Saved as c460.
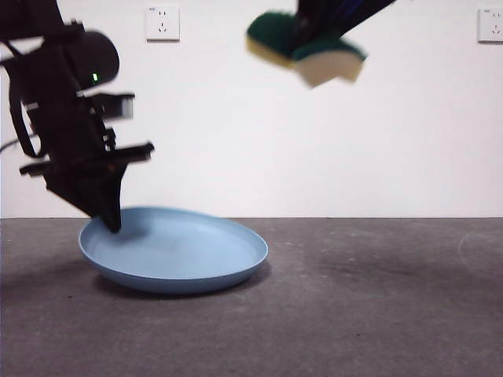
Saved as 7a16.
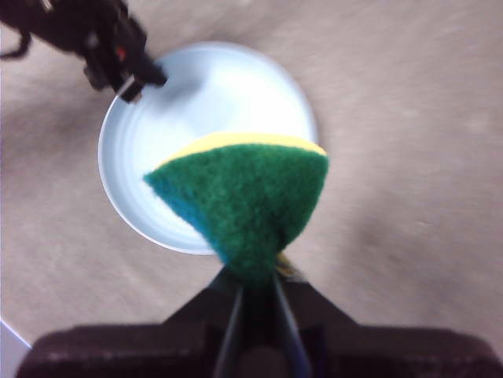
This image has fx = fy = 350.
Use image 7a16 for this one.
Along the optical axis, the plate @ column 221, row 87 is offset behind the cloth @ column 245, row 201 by 302 millimetres.
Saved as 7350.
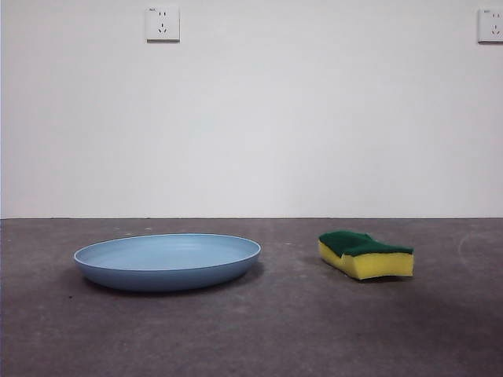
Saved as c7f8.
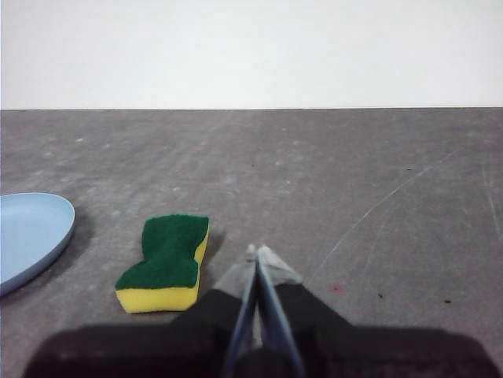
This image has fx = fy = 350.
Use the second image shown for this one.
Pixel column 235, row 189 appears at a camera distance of 95 millimetres.
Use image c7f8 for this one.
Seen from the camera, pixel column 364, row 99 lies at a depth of 750 millimetres.
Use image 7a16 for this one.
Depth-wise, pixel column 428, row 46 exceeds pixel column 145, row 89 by 58 millimetres.
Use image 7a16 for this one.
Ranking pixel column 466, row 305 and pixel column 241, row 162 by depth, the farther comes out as pixel column 466, row 305.
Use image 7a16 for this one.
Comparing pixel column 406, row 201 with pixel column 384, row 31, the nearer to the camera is pixel column 406, row 201.
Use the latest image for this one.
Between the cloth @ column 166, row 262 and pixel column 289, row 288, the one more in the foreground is pixel column 289, row 288.
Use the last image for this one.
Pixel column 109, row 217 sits 445 millimetres from the camera.
